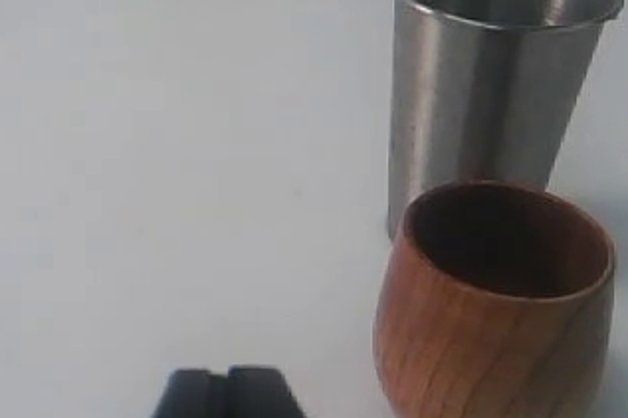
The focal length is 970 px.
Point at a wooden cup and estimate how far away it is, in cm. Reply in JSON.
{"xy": [496, 300], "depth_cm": 29.1}
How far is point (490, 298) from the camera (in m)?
0.292
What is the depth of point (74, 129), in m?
0.524
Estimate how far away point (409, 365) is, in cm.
32.1
